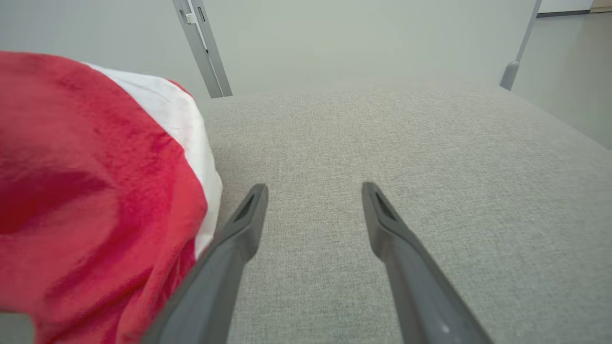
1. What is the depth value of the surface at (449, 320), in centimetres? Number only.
5.3
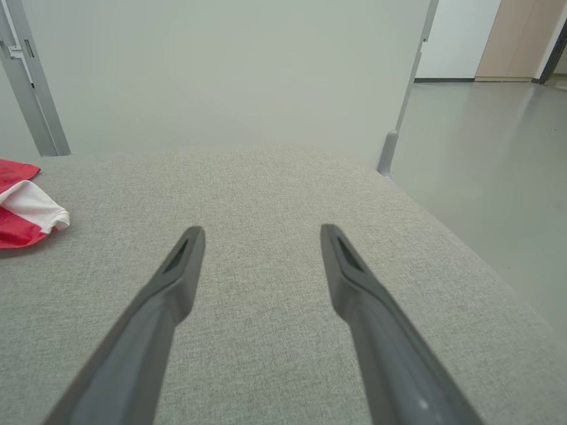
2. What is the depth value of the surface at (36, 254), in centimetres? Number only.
22.4
